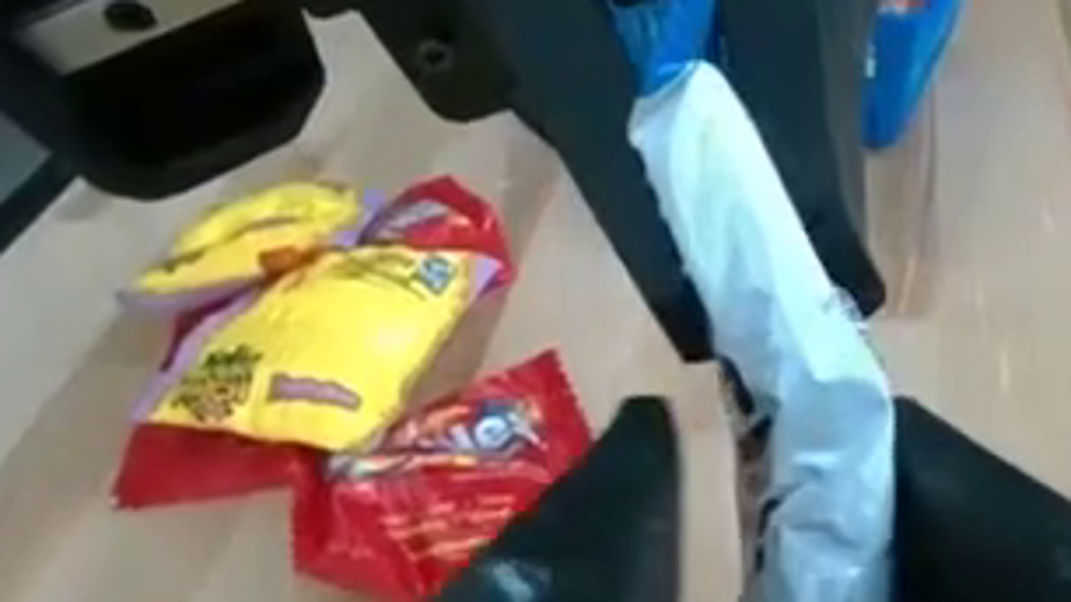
Question: If someone slid the red candy packet near (418, 498) over to the yellow packet near (292, 372), would it travel up or down in the frame?
Answer: Up

Question: which way must the yellow packet near (292, 372) travel sideways to end up centred in the photo?
Answer: Right

